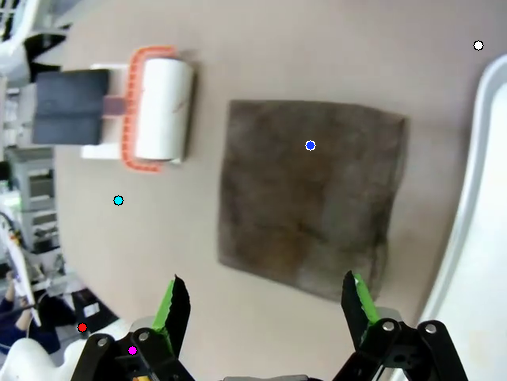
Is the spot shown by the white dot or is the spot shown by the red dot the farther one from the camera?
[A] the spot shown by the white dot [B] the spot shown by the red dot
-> B
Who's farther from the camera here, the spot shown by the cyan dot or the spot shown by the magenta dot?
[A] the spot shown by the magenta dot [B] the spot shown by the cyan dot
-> B
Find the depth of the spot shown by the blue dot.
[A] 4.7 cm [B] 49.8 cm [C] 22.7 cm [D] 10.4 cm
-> C
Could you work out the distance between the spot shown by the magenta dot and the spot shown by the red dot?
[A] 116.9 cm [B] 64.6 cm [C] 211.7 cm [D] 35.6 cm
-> C
